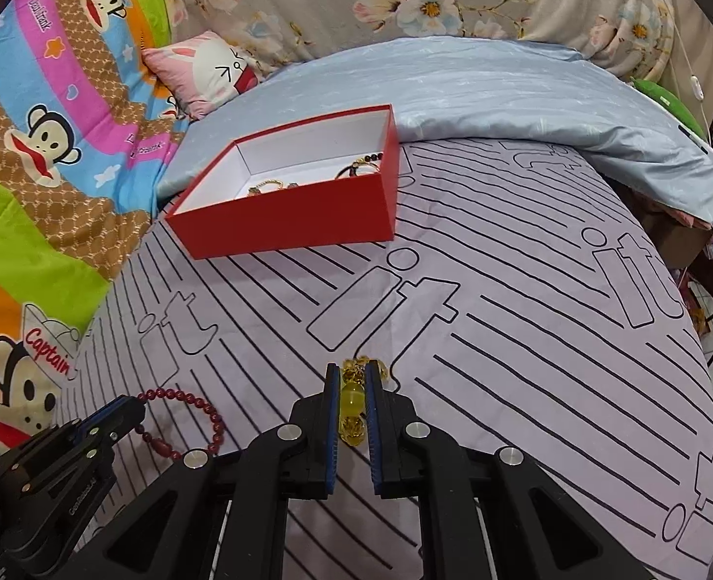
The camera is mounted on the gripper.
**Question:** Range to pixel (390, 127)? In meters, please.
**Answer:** 0.277 m

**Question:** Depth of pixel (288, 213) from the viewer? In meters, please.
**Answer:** 0.246 m

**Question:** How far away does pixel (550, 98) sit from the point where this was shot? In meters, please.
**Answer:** 0.368 m

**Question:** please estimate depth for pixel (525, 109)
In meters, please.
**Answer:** 0.333 m

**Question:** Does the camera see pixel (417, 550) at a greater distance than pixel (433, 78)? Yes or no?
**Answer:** no

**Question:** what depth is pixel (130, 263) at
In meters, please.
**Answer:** 0.363 m

